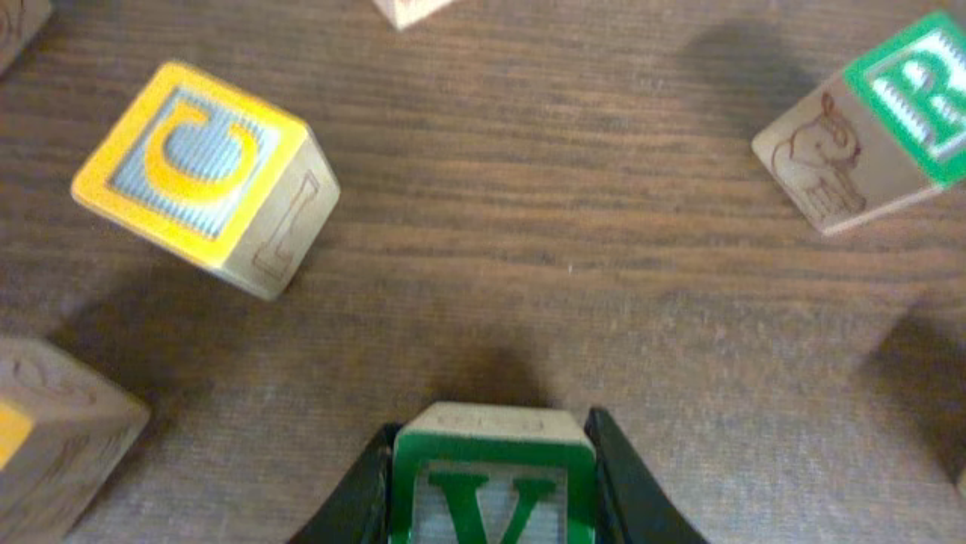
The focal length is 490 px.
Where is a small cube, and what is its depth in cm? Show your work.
Location: (494, 481)
Edges: (393, 472), (593, 472)
Size in the image = 593 - 393 = 200 px
True size: about 3.1 cm
Distance = focal length * true size / size in the image = 490 * 3.1 / 200 = 7.6 cm
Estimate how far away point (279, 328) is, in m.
0.109
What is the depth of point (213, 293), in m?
0.109
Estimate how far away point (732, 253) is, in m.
0.120
